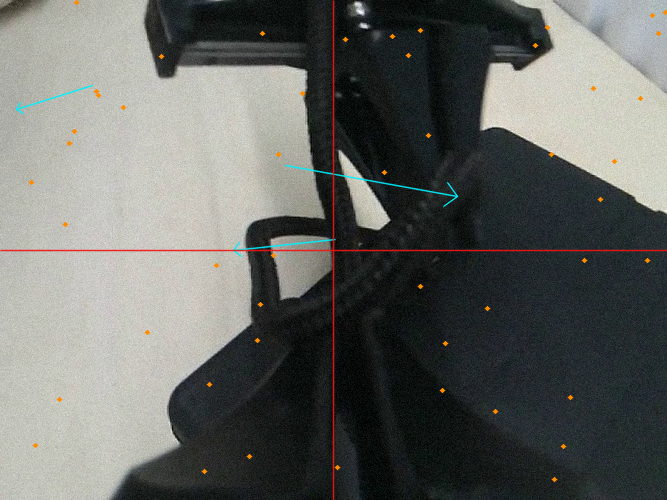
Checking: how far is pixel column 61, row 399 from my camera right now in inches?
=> 11.2 inches
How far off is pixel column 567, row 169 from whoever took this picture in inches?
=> 12.4 inches
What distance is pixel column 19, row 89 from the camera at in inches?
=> 18.7 inches
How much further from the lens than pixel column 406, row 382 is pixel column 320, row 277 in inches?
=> 10.1 inches
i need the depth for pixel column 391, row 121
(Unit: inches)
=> 6.0 inches
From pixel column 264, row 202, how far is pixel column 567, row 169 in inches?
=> 8.1 inches
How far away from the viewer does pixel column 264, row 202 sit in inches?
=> 15.1 inches
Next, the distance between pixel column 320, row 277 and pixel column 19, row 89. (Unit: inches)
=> 13.7 inches
